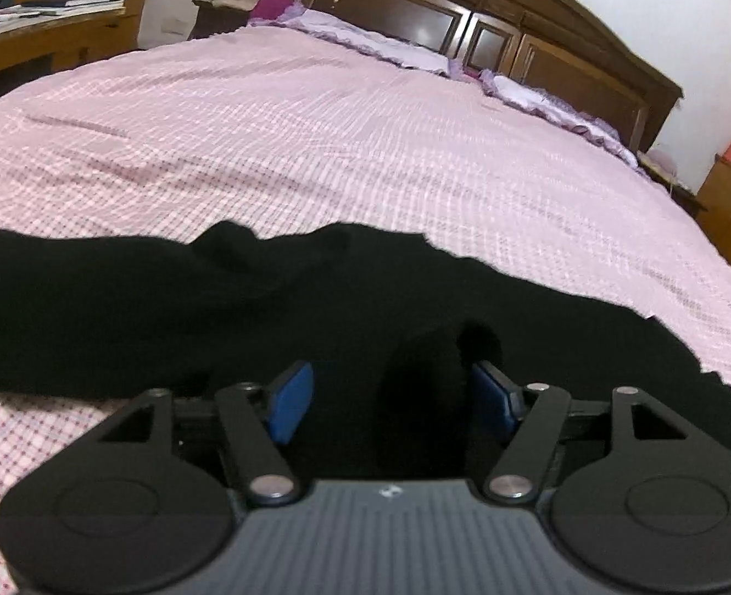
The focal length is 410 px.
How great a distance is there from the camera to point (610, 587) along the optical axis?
0.038m

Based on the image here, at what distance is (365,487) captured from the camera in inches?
2.48

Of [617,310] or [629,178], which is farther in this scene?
[629,178]

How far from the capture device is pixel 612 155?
1.281m

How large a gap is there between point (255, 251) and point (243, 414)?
0.185 m

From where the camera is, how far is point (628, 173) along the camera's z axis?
3.748 feet

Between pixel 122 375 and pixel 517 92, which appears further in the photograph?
pixel 517 92

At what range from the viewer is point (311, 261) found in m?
0.271

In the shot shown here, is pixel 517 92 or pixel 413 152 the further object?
pixel 517 92

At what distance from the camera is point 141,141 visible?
33.5cm

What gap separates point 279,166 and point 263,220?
6.5cm

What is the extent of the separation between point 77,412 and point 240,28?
141.5 cm

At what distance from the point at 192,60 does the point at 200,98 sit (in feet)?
0.898

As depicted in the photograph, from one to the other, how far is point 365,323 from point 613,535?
0.203 m

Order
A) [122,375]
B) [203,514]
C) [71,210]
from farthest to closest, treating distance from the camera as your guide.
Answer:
[71,210], [122,375], [203,514]

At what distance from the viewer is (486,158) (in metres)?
0.633

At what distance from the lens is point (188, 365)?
0.183m

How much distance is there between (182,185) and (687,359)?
0.502 meters

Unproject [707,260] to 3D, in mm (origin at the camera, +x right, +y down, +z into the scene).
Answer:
(821, -72, 725)

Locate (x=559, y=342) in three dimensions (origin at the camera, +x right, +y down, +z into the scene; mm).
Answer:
(148, 36, 289)

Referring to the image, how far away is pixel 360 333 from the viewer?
0.235m

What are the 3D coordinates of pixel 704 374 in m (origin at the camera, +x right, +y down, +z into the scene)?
(0.349, 0.088, 0.311)

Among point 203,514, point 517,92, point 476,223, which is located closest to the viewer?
point 203,514
